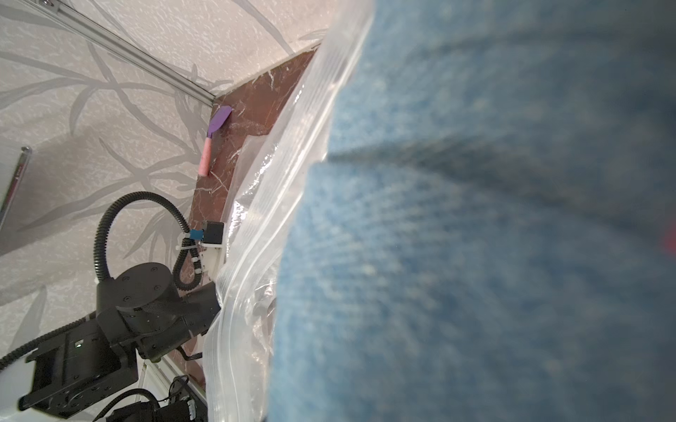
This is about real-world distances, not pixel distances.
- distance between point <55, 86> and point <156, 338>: 25.7 inches
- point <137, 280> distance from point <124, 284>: 0.5 inches
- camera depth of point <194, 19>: 20.5 inches
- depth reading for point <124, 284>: 10.2 inches
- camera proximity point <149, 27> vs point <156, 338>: Point <156, 338>
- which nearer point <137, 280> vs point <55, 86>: Point <137, 280>
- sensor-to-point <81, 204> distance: 23.2 inches
